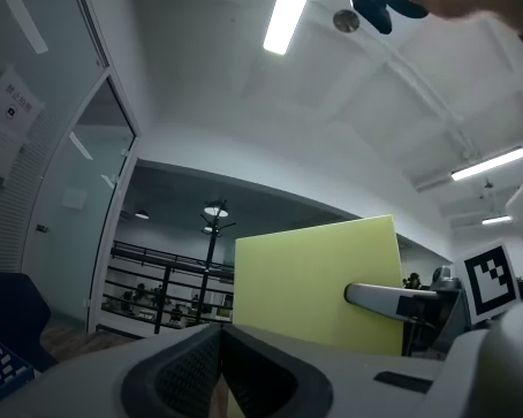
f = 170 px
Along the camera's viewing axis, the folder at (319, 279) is 0.22 metres out.
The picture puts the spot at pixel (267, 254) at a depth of 0.27 metres.
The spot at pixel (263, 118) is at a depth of 2.59 metres.
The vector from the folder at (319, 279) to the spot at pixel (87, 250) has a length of 1.91 metres.
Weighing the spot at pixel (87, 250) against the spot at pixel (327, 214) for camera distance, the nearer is the spot at pixel (87, 250).
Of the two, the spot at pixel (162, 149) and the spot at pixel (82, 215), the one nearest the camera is the spot at pixel (82, 215).
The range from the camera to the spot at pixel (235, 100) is 2.54 metres.
